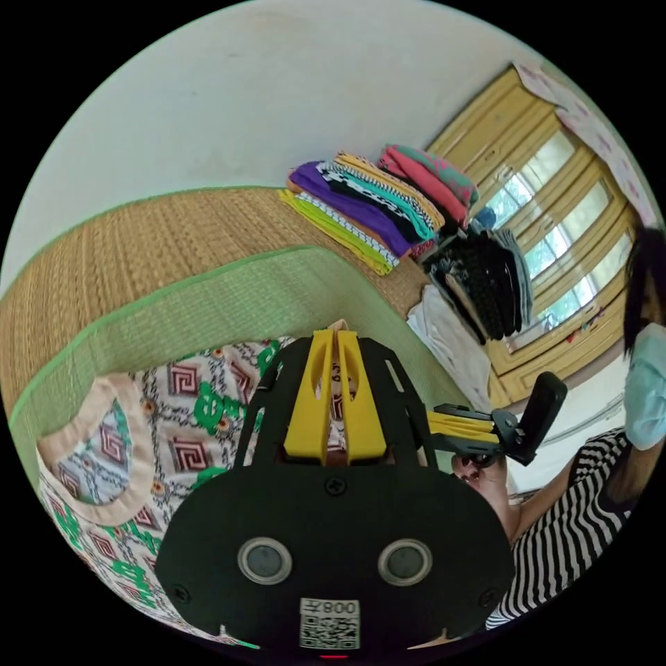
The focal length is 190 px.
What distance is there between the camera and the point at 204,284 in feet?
0.782

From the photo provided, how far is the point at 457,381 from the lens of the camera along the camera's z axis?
0.455 m

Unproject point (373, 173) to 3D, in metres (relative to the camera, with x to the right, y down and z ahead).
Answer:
(0.092, -0.407, 0.368)

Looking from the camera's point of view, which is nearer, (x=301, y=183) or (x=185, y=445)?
(x=185, y=445)

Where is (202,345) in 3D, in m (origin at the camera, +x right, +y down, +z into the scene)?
(-0.161, 0.005, 0.205)

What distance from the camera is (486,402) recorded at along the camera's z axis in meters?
0.484

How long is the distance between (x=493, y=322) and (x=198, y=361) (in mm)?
902

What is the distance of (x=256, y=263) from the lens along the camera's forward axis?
0.999ft

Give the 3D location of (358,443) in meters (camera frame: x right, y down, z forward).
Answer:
(0.008, 0.037, 0.064)

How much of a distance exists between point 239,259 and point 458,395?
576 millimetres

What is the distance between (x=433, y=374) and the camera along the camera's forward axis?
1.375 feet

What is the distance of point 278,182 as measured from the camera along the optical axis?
0.453 meters

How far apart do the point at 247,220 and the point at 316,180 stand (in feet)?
0.718

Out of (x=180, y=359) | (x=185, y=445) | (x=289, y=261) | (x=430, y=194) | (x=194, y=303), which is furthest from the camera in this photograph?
(x=430, y=194)

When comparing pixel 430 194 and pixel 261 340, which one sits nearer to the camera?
pixel 261 340

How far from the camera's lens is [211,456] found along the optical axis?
15.4 cm

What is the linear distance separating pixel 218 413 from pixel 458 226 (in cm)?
96.8

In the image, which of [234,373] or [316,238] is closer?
[234,373]

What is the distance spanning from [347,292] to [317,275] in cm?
6.9

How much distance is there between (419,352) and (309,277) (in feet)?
0.960

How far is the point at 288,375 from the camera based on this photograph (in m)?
0.088

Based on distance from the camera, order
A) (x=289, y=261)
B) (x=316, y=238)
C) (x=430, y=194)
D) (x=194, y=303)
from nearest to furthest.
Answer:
(x=194, y=303)
(x=289, y=261)
(x=316, y=238)
(x=430, y=194)

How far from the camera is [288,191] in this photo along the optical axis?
44.5 centimetres
